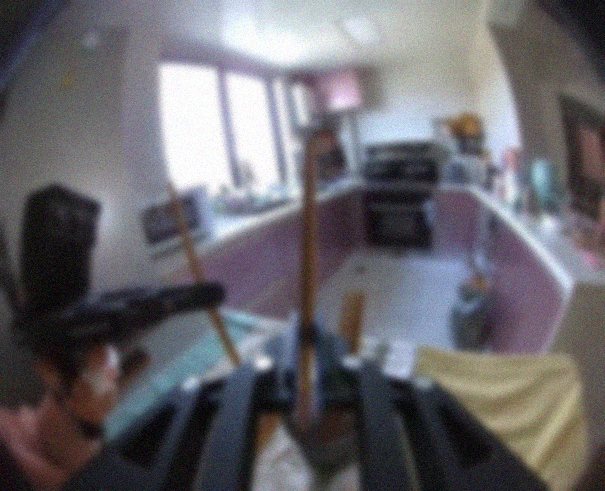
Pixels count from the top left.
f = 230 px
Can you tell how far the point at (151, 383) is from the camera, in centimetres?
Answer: 34.8
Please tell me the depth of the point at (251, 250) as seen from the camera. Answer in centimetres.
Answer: 116.6
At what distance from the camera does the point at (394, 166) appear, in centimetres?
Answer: 229.2
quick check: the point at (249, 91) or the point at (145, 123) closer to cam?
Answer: point at (145, 123)
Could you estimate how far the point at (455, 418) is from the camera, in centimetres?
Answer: 4.6
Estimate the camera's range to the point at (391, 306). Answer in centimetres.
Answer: 164.9
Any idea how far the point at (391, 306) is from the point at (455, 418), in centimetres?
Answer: 174.3
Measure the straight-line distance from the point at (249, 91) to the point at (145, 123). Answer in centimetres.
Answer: 135.1
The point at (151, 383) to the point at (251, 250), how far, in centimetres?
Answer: 87.6
